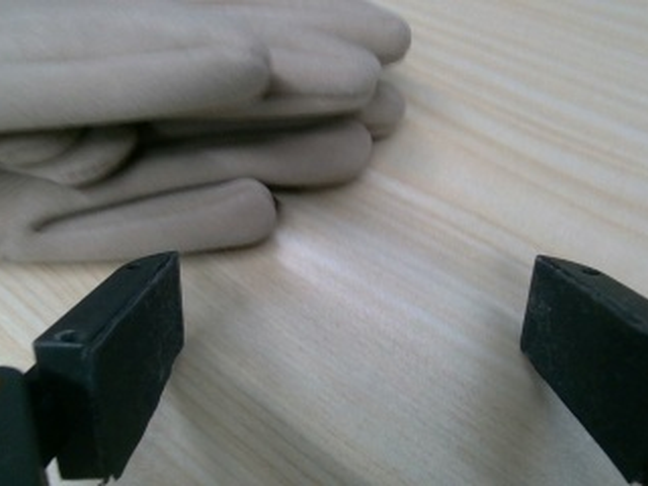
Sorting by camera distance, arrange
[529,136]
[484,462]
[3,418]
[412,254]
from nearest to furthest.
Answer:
[3,418] < [484,462] < [412,254] < [529,136]

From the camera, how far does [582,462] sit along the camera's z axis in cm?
9.5

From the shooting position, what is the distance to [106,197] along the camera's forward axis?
0.109m

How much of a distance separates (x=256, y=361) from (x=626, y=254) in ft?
0.333

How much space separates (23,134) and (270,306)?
0.221 feet

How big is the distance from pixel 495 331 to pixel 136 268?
0.083 meters

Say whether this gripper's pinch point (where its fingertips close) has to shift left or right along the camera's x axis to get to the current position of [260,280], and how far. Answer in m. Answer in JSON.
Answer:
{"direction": "left", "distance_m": 0.021}

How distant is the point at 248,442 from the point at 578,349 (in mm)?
67

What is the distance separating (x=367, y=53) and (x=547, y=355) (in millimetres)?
84

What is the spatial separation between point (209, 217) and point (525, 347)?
8.2cm

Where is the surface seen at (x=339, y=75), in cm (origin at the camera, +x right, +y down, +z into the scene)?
(0.4, -4.1, 10.8)

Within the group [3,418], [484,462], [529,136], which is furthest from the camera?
[529,136]

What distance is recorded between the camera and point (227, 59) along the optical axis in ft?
0.295

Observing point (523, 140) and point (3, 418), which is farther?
point (523, 140)

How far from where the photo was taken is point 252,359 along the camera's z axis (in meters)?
0.103

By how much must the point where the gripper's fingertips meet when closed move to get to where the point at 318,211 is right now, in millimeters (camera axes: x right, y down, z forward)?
(-6, -15, 11)

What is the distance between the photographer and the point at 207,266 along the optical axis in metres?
0.115

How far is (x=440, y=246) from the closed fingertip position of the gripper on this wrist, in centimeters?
2.8

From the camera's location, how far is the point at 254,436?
0.095m

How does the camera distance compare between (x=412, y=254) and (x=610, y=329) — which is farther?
(x=412, y=254)

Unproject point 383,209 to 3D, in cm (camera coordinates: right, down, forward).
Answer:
(1.7, -0.9, 12.4)

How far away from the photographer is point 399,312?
11.0 centimetres

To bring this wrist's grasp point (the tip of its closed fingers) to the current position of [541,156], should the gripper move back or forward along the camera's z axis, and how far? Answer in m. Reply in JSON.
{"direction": "forward", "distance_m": 0.022}

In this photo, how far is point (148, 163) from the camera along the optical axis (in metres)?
0.110

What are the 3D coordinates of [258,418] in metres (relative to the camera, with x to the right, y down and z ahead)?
(-0.015, 0.039, 0.097)

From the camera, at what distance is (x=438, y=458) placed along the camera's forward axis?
9.4 centimetres
